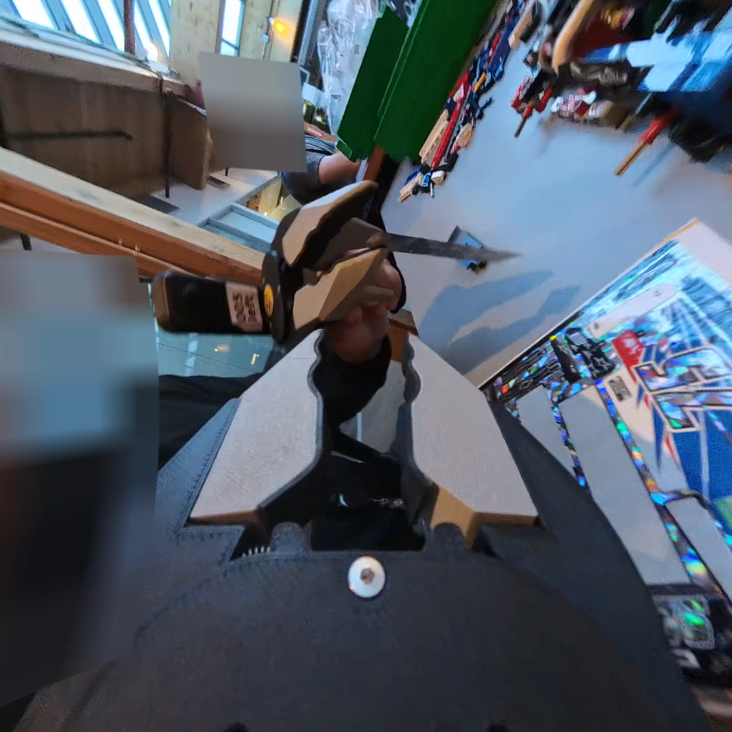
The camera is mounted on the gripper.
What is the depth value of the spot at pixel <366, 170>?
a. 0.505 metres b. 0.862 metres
b

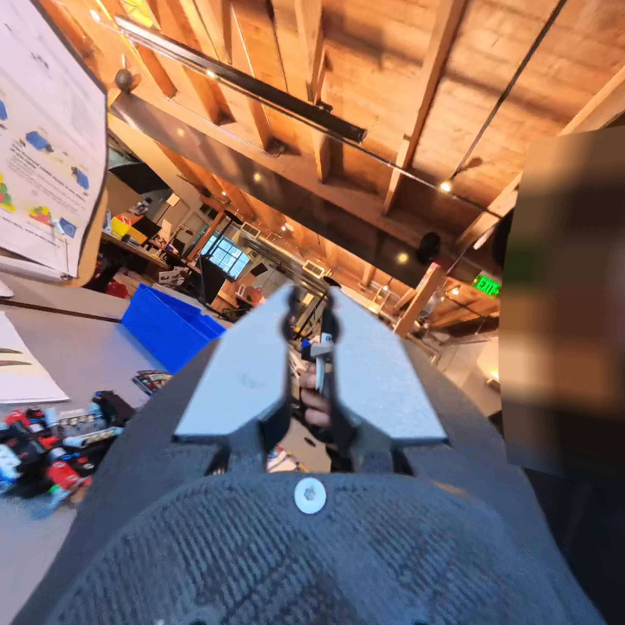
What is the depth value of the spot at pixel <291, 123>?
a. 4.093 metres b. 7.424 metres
a

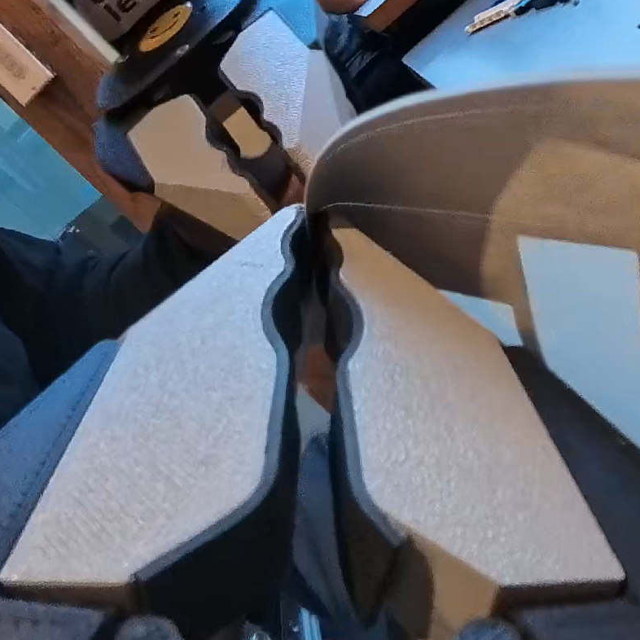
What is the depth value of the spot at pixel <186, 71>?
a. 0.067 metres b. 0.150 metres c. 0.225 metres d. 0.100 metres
c

